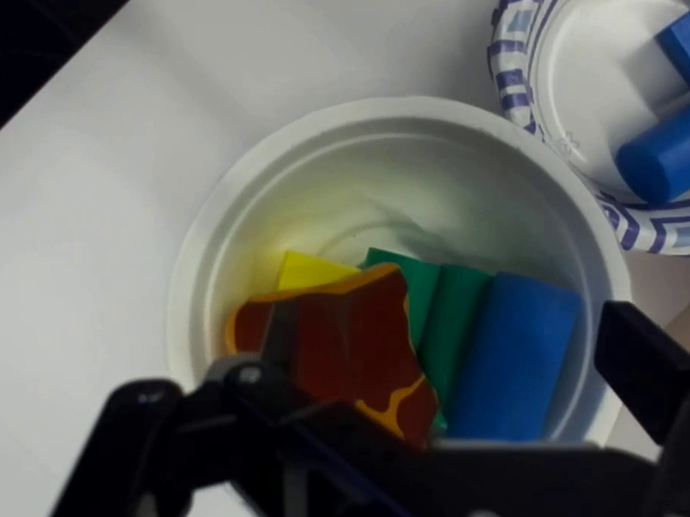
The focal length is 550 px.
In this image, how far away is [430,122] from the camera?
0.185 meters

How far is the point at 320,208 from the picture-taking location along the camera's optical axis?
0.220 m

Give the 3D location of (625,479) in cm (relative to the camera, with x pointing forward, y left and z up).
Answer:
(8.8, -4.5, -3.5)

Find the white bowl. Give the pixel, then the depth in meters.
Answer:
(396, 110), 0.181 meters

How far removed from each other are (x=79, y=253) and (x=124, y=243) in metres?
0.019

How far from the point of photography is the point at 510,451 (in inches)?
3.76

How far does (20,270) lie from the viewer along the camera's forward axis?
0.233 m

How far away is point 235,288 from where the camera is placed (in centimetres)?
19.2

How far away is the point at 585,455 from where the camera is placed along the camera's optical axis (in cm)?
9.5

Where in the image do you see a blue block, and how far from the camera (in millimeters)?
[516,354], 204 millimeters

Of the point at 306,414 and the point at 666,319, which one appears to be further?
the point at 666,319

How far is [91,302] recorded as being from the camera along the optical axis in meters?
0.235

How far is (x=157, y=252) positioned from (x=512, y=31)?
0.167 meters

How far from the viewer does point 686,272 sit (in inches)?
10.08

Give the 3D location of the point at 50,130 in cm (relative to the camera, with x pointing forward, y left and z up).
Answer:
(23.2, 12.4, 5.4)

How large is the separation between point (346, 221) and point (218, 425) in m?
0.131

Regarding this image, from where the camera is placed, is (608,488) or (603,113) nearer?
(608,488)

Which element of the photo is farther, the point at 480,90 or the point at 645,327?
the point at 480,90

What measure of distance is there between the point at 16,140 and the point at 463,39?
0.641 ft
